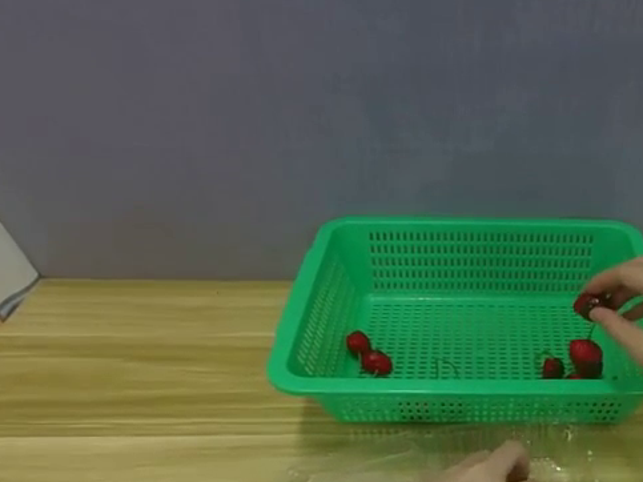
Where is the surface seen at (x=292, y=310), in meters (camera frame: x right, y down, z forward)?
(-0.024, 0.069, 0.563)

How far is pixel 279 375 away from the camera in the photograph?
504 mm

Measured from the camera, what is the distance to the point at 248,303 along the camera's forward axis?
72.2 centimetres

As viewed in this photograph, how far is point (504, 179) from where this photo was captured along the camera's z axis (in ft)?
2.00

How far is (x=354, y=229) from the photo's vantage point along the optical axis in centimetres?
66.8

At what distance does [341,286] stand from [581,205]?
0.897ft

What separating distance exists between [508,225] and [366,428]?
276mm

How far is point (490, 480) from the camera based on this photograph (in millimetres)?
373

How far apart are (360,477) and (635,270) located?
1.001 feet

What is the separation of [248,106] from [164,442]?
34.4 centimetres

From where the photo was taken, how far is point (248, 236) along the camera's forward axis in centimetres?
71.0

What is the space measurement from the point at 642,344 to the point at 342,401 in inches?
10.85

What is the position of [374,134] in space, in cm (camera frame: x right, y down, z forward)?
(5.2, -11.4, 60.5)

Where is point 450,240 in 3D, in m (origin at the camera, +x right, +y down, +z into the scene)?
(0.138, -0.003, 0.656)

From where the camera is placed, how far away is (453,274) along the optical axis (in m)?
0.68

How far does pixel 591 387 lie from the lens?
1.585ft

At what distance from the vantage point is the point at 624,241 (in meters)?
0.58
